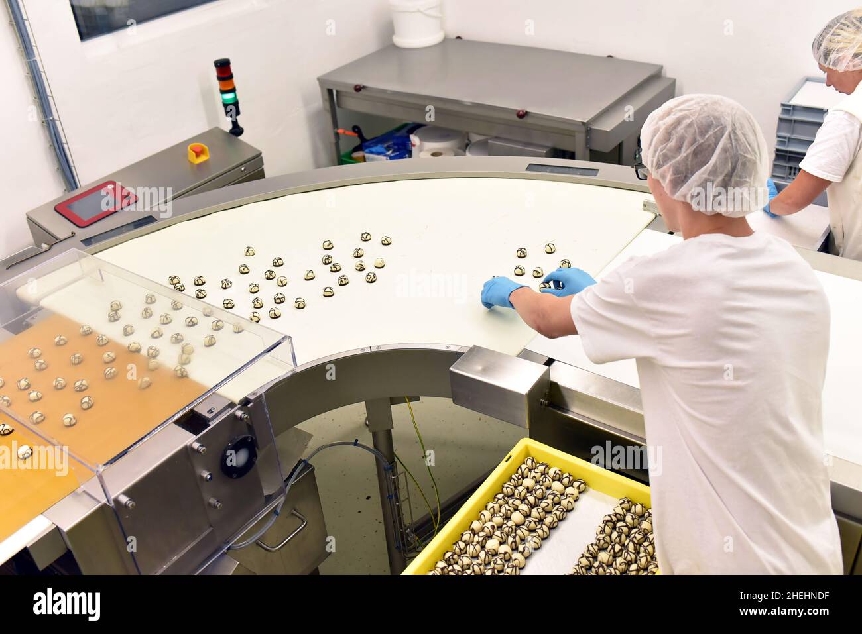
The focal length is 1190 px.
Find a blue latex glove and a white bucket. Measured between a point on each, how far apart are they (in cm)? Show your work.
Blue latex glove: pixel (567, 281), depth ~ 275.7 cm
White bucket: pixel (436, 140), depth ~ 456.1 cm
Offset in the image plane ~ 66.7 cm
Depth offset = 456.1 - 275.7 = 180.4 cm
Straight-line distance = sqrt(offset in the image plane**2 + depth offset**2) = sqrt(66.7**2 + 180.4**2) = 192.3 cm
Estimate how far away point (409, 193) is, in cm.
329.5
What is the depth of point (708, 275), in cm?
224.5
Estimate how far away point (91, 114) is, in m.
3.944
